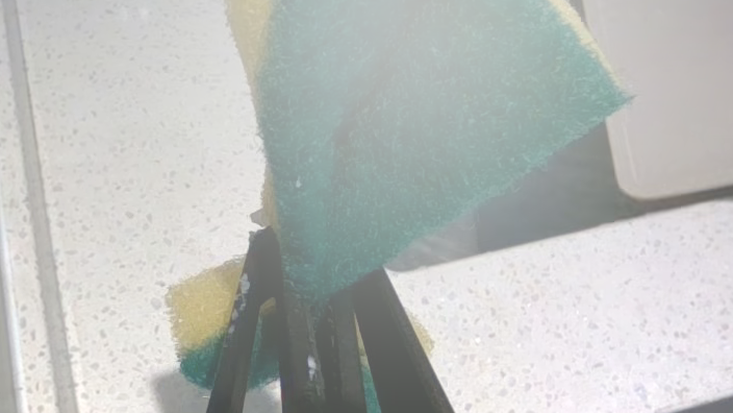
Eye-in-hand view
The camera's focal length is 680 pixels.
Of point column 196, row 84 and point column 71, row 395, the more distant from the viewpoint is point column 196, row 84.
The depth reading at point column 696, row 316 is 36 centimeters.
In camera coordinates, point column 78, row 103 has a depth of 36 centimeters.
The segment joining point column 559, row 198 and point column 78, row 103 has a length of 27 centimeters.
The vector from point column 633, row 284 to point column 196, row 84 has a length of 26 centimeters.
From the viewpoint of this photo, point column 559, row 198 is 39 centimeters away.
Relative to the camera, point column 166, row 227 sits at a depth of 34 centimeters.
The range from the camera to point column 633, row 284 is 36 centimeters.
